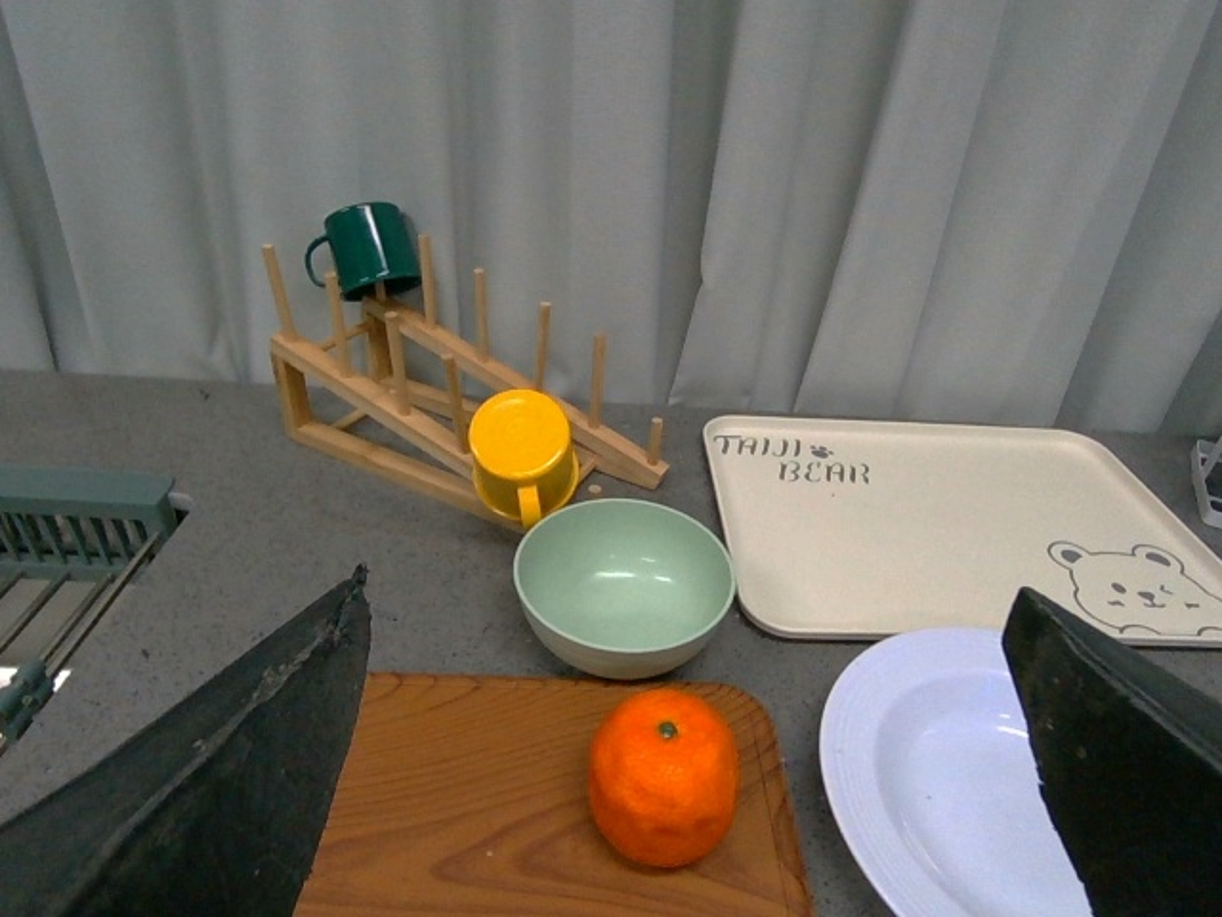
[request] Which of the orange or the plate is the shorter distance from the camera?
[A] the orange
[B] the plate
[reply] [A]
[request] Could you tell me whether the orange would fit into a gap 0.1 m wide?
[A] No
[B] Yes
[reply] [B]
[request] Calculate the distance from the orange at pixel (x=663, y=776) to the plate at pixel (x=936, y=784).
[A] 0.181 m
[B] 0.573 m
[C] 0.390 m
[D] 0.266 m
[reply] [A]
